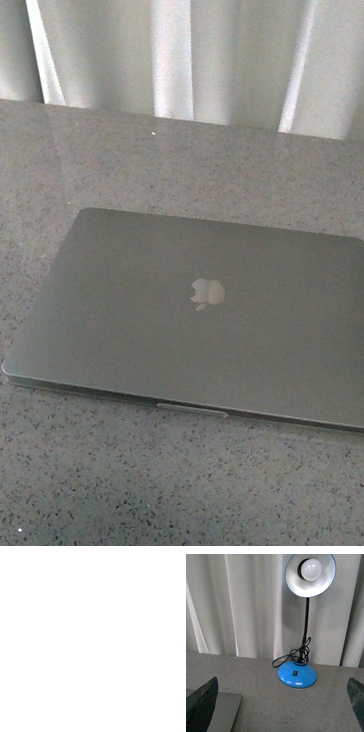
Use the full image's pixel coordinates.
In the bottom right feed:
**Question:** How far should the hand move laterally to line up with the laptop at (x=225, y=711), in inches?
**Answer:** 4.7 in to the left to line up with the laptop at (x=225, y=711).

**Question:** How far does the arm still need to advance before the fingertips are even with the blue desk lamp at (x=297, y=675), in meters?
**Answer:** I'd say 0.331 m.

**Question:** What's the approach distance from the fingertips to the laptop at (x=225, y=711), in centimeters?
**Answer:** Approx. 19.8 cm.

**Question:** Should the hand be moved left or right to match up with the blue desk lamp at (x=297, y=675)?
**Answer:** right

